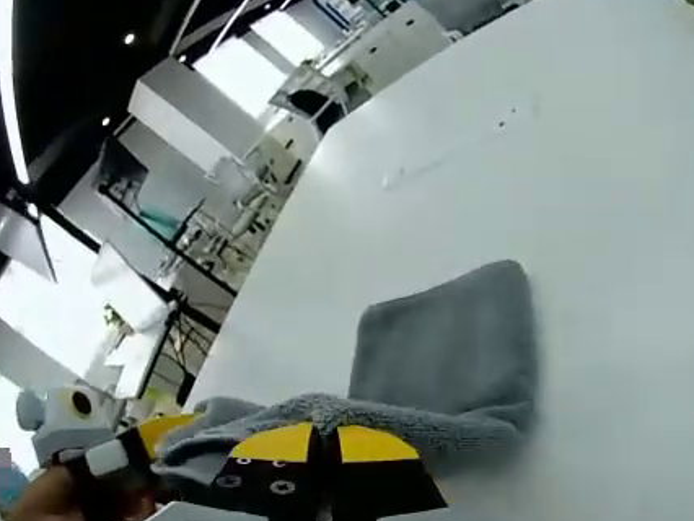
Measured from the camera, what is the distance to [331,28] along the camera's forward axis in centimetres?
615.6

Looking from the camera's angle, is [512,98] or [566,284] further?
[512,98]

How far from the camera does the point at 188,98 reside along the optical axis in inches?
156.07

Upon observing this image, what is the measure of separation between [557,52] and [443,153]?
0.994 feet

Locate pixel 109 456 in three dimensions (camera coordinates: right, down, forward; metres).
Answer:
(-0.160, 0.135, 0.166)

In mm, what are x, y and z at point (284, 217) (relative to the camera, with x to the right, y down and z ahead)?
(-176, -123, 964)

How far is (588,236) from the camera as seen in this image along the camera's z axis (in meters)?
0.26

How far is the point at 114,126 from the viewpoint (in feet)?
13.55

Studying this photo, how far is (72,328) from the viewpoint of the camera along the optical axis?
3383 mm

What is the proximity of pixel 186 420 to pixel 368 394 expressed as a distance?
0.19 metres

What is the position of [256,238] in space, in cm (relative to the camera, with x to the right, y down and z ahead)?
(-94.3, -23.5, 353.5)

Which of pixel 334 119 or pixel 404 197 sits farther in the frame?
pixel 334 119

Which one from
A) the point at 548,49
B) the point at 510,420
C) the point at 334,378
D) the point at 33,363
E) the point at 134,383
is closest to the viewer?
the point at 510,420

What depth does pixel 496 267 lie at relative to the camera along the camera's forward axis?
0.31 m

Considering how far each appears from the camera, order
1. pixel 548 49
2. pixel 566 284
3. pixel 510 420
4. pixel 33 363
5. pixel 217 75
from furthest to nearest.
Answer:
1. pixel 217 75
2. pixel 33 363
3. pixel 548 49
4. pixel 566 284
5. pixel 510 420

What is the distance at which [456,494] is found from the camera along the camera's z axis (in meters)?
0.21

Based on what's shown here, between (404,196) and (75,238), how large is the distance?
899 mm

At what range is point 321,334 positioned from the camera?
0.47 m

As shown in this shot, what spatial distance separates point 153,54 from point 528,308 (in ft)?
17.18

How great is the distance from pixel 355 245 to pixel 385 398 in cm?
29.6

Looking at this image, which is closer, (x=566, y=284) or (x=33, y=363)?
(x=566, y=284)

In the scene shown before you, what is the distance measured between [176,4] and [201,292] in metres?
3.67

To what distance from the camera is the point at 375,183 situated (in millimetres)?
651
